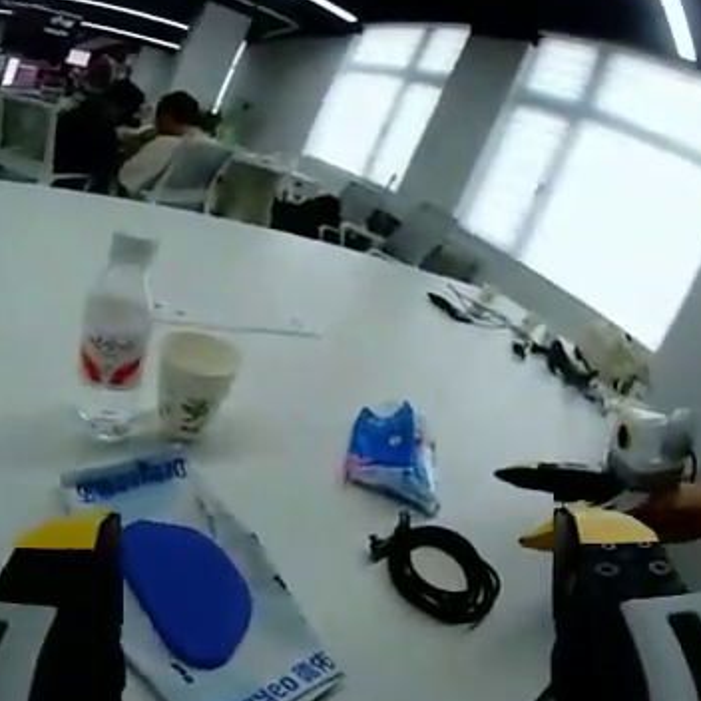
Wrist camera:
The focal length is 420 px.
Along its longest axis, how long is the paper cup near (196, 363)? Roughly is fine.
99 mm

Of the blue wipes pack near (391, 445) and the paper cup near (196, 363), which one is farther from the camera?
The blue wipes pack

